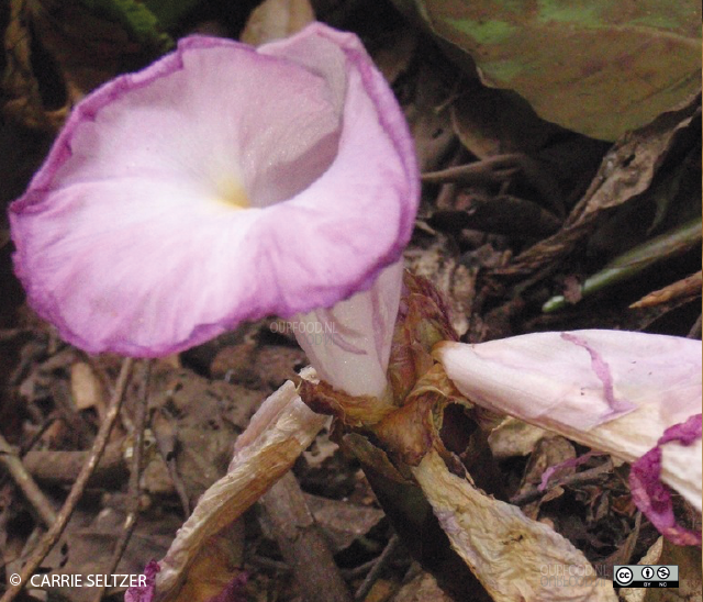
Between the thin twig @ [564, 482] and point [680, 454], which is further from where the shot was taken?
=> thin twig @ [564, 482]
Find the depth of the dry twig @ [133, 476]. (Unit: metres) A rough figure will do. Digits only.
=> 0.17
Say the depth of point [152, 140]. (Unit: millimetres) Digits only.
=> 120
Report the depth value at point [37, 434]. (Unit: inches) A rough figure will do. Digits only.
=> 8
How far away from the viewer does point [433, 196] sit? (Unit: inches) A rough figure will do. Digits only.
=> 8
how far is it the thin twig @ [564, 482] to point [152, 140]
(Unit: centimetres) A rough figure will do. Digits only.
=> 7
